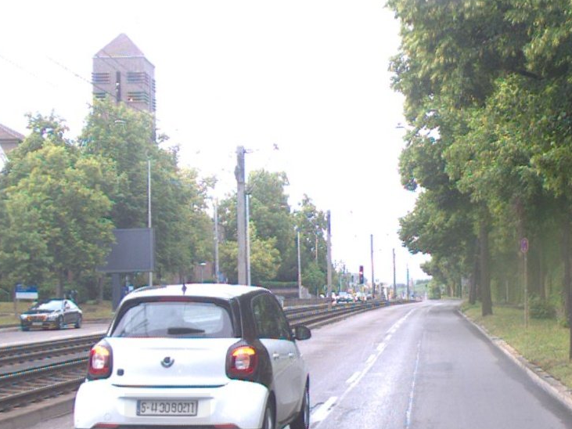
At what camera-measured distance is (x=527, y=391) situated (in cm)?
1883

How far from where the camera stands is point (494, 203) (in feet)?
158

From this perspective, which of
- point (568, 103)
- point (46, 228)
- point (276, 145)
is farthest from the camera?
point (46, 228)

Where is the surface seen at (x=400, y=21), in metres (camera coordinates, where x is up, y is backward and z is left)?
(3.00, -20.68, -1.87)

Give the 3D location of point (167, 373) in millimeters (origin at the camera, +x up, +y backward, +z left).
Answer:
(-1178, -9972, 911)

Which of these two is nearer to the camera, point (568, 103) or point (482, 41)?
point (568, 103)

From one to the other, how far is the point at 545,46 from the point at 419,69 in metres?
4.89

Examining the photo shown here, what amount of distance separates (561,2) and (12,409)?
32.5 feet

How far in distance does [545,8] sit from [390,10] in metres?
3.36

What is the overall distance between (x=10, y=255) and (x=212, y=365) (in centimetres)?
6069

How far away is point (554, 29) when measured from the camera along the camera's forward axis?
1926cm

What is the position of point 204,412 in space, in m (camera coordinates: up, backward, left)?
(-1.45, -9.89, 0.62)

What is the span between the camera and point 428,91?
24.2m

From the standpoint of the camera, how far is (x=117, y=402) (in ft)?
32.8

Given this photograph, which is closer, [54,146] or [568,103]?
[568,103]

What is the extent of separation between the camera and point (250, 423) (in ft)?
32.5

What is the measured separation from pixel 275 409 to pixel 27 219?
202 ft

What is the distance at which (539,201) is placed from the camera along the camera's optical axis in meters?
39.1

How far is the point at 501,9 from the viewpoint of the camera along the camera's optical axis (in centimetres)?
2057

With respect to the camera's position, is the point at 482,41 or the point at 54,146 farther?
the point at 54,146

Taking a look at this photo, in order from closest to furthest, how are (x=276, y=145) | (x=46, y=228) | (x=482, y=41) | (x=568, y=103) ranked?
(x=568, y=103)
(x=482, y=41)
(x=276, y=145)
(x=46, y=228)

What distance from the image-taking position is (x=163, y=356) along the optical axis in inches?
395

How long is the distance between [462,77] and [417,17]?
1.33 m
